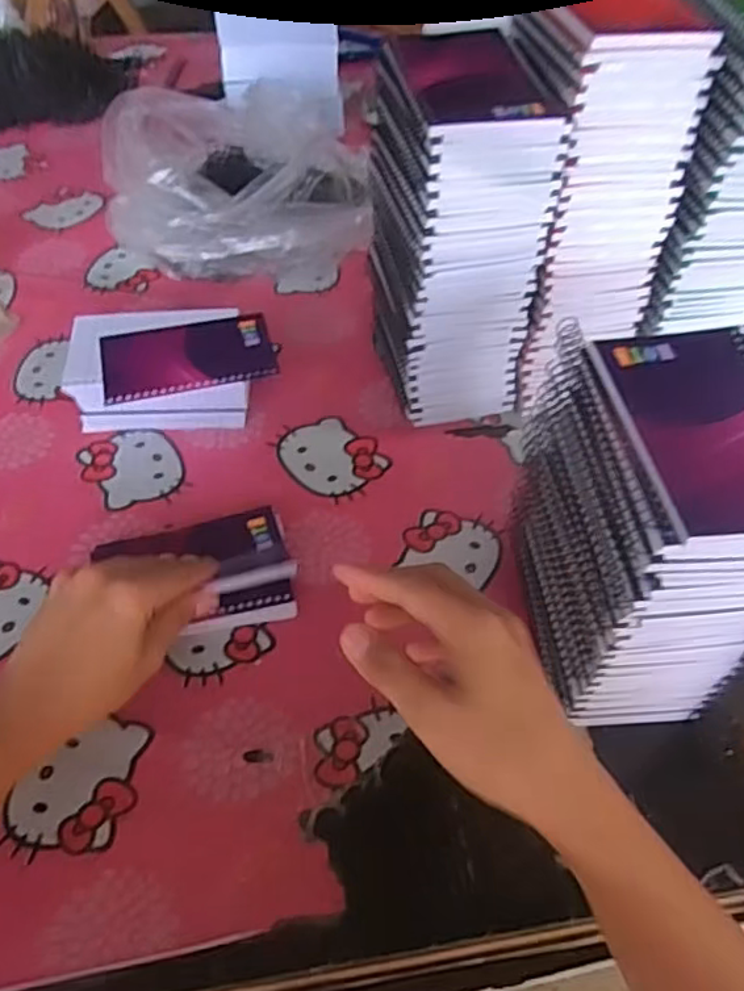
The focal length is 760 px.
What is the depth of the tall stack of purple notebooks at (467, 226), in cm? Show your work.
Opposite edges: (470, 32), (467, 419)
Real span: about 29.4 cm
Span in the image = sqrt((470 - 467)^2 + (419 - 32)^2) = 387 px
Depth = focal length * real span / span in the image = 760 * 29.4 / 387 = 57.7 cm
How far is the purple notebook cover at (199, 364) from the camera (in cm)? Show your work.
Opposite edges: (101, 371), (273, 344)
Real span: about 13.4 cm
Span in the image = sqrt((273 - 101)^2 + (371 - 344)^2) = 174 px
Depth = focal length * real span / span in the image = 760 * 13.4 / 174 = 58.5 cm
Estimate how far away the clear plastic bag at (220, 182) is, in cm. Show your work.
Opposite edges: (104, 180), (368, 180)
Real span: about 26.3 cm
Span in the image = 368 - 104 = 264 px
Depth = focal length * real span / span in the image = 760 * 26.3 / 264 = 75.7 cm
